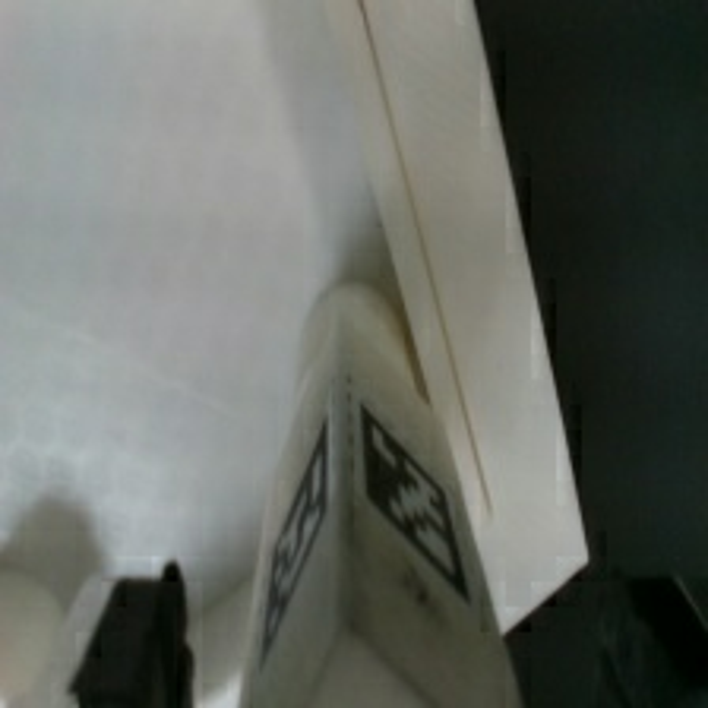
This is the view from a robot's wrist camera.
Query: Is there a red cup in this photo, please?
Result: No, there isn't.
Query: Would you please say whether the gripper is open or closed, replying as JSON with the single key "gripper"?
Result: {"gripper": "open"}
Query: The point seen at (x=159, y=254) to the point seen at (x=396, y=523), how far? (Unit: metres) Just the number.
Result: 0.087
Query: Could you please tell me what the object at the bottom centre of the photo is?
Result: It is a pale, upright-looking piece with a rounded end and black-and-white square markers on its flat faces.
